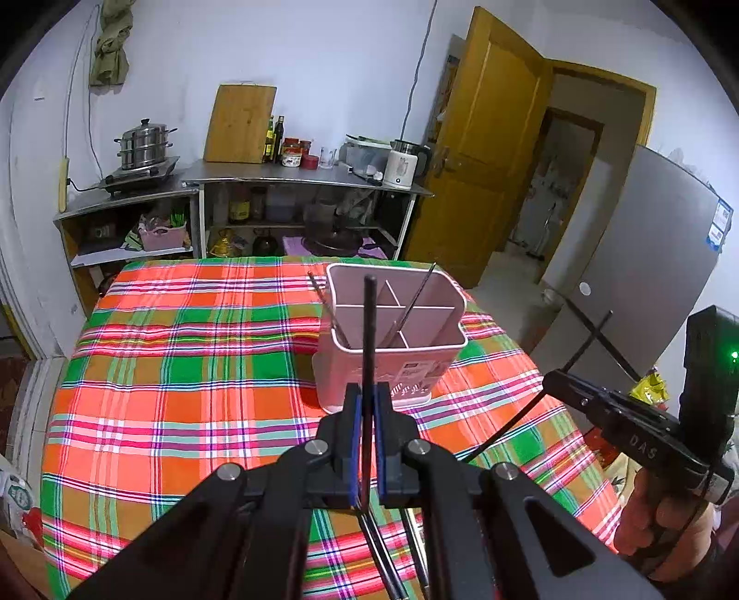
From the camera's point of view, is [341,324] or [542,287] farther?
[542,287]

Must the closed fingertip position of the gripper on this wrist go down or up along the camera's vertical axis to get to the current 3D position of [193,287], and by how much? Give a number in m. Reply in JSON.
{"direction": "up", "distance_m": 0.086}

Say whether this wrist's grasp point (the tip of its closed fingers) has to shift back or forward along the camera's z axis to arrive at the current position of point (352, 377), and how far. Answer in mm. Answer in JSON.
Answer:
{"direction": "forward", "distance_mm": 145}

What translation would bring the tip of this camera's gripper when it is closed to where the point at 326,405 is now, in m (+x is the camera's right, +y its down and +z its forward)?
(-0.044, 0.065, 0.180)

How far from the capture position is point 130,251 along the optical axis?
2.965 feet

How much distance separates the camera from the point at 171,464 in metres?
0.205

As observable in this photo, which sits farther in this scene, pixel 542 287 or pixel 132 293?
pixel 542 287

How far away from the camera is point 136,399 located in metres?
0.241

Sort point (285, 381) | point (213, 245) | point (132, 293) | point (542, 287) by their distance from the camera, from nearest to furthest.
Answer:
point (285, 381) → point (132, 293) → point (213, 245) → point (542, 287)

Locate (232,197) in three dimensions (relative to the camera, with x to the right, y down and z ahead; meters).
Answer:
(-0.682, -0.616, 1.252)

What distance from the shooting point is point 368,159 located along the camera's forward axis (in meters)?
1.332

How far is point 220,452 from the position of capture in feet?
0.774

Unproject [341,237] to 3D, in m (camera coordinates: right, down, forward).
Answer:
(-0.126, -0.421, 1.445)

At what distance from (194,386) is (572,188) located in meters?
4.088

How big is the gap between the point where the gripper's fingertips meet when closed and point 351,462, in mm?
57

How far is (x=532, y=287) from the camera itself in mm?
2606

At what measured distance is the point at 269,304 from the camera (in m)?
0.435

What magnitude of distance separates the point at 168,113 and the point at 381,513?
5.651ft

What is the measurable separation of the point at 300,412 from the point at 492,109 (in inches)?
69.29

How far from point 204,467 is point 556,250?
3223 millimetres

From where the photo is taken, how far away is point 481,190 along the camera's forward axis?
155.1cm

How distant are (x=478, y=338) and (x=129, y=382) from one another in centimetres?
53.9

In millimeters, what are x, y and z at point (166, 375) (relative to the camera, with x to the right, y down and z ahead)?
(-243, 70, 280)

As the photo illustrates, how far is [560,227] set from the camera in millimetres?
2350

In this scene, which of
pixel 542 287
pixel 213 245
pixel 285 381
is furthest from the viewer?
pixel 542 287

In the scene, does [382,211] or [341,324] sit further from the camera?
[382,211]

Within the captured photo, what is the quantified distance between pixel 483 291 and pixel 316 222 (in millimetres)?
1470
